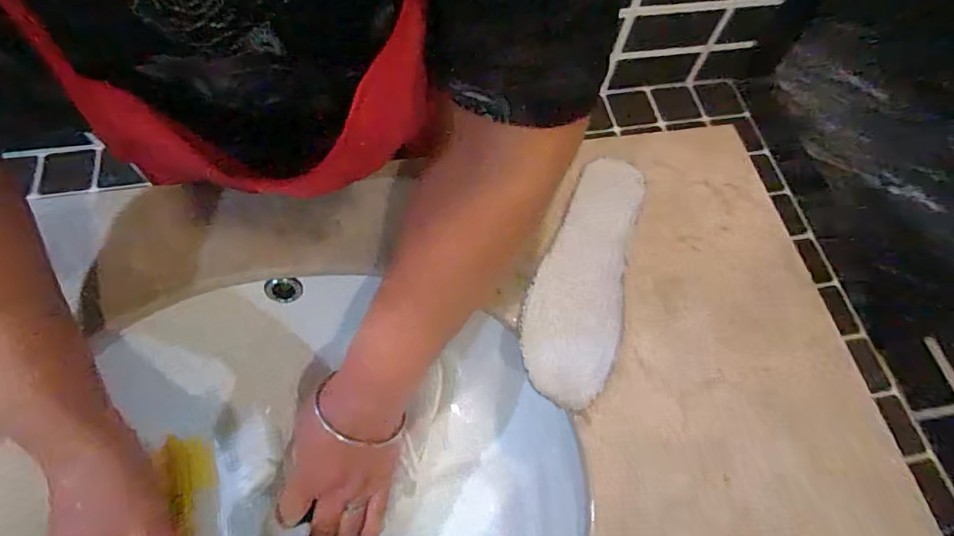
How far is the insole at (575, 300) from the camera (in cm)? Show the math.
Endpoints: (611, 158), (551, 401)
Actual span ≈ 21.0 cm
Span in the image = √((611 − 551)² + (401 − 158)²) = 250 px
Focal length ≈ 500 px
Depth = focal length × actual span ÷ span in the image = 500 × 21.0 ÷ 250 = 42.0 cm
